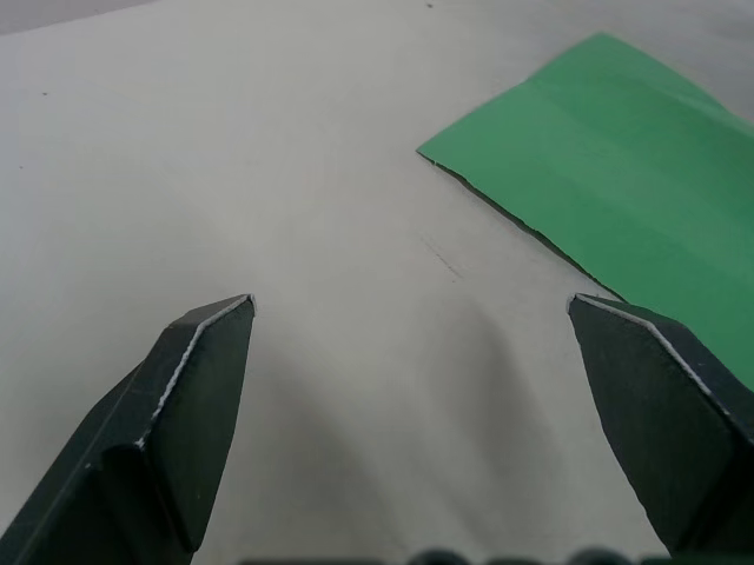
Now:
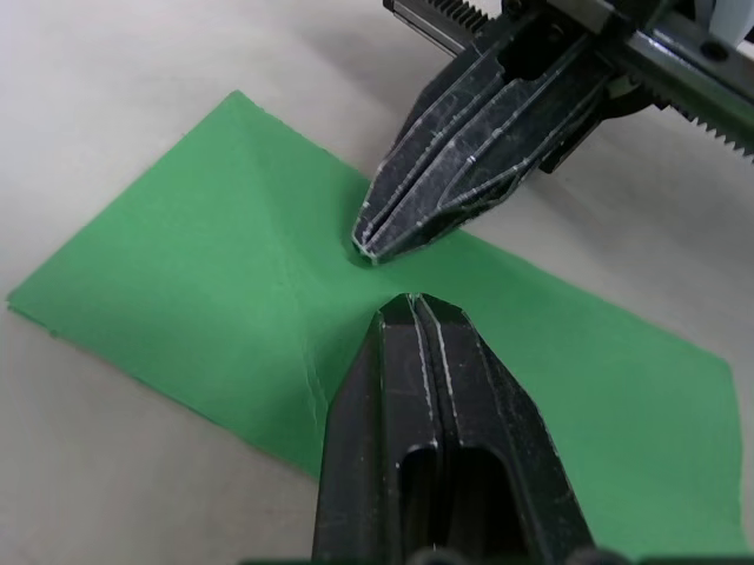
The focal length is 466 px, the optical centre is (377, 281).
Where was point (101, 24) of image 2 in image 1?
[442, 42]
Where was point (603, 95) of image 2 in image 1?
out of view
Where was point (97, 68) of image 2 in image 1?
[441, 65]
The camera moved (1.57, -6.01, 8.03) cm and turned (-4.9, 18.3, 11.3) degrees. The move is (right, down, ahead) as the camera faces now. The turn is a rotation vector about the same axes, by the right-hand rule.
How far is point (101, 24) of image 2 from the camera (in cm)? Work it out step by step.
Same point in image 1: (442, 42)
Lens distortion: small
Corrected for the turn = (442, 42) rotated by (4.9, -18.3, -11.3) degrees = (236, -11)
Disparity in x = 236 - 101 = 135 px
Pixels from centre = 236 - 377 = -141 px
Depth = (focal length × move right - pixels from centre × move ahead) / disparity = (466 × 1.57 - (-141) × 8.03) / 135 = (731.62 - (-1132.23)) / 135 = 1863.85 / 135 = 13.8 cm
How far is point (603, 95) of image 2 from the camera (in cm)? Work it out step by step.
Same point in image 1: out of view, so can't triangulate
Depth by eye ≈ 11.0 cm
